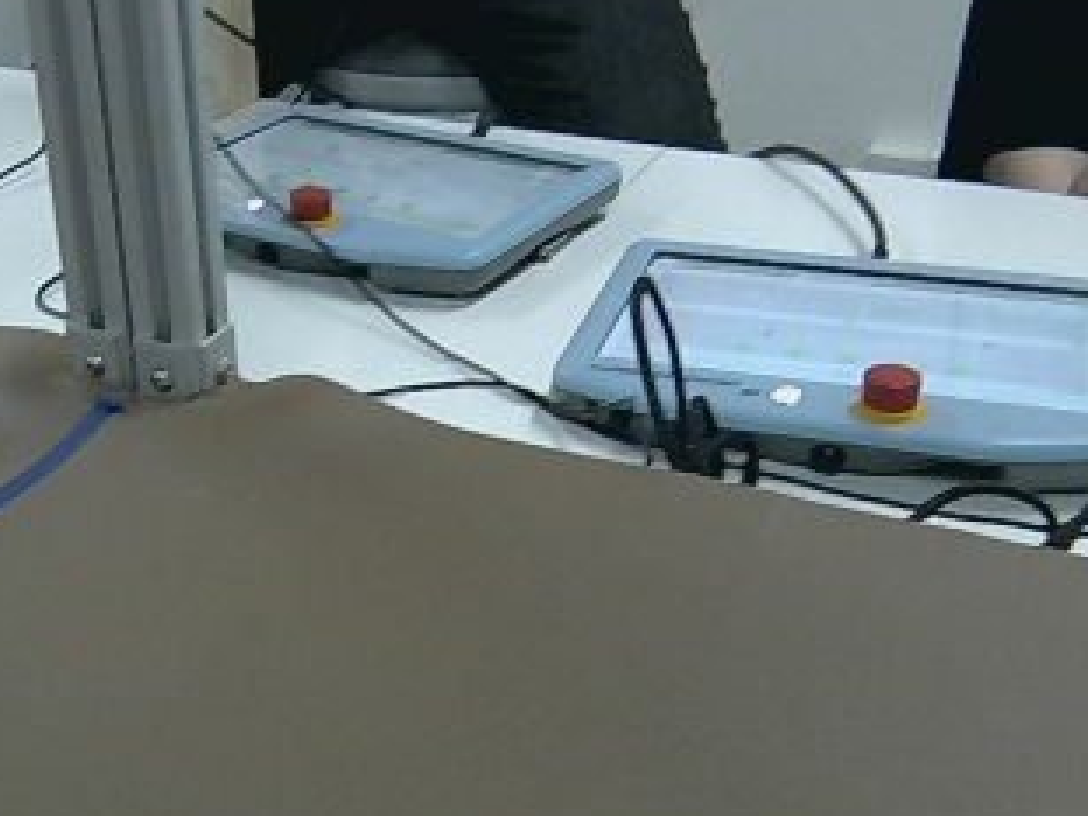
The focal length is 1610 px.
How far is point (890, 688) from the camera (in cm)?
48.8
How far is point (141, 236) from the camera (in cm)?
63.8
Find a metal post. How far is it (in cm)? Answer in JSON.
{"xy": [124, 64], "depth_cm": 60.2}
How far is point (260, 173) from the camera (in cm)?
114.4
